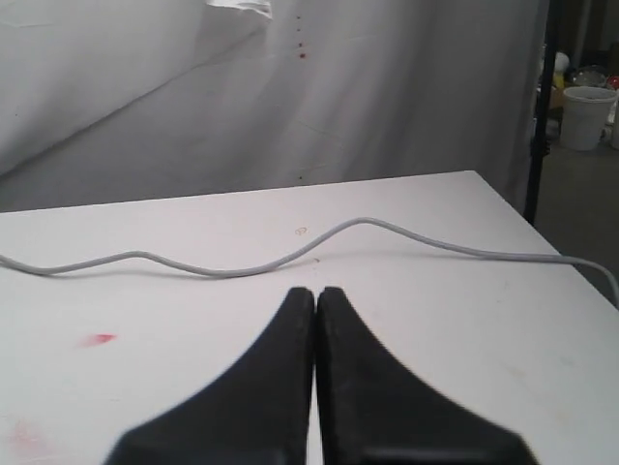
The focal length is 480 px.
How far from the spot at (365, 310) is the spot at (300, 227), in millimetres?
Around 178 millimetres.
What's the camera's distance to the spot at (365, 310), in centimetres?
Roughly 46.1 centimetres.
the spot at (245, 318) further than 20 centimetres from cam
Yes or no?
yes
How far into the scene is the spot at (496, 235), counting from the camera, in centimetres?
About 56.7 centimetres.
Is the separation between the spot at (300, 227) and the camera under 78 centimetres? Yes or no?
yes
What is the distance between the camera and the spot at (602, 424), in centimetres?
The depth is 34.1 centimetres.
